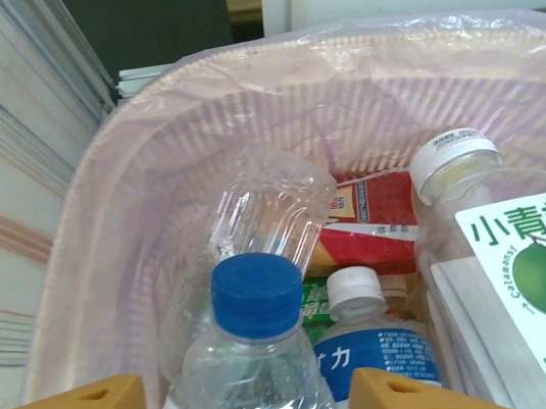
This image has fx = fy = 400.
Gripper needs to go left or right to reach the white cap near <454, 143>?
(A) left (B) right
B
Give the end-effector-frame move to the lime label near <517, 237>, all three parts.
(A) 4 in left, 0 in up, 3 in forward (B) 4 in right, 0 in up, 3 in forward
B
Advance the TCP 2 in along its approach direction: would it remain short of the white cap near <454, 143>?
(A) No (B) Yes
B
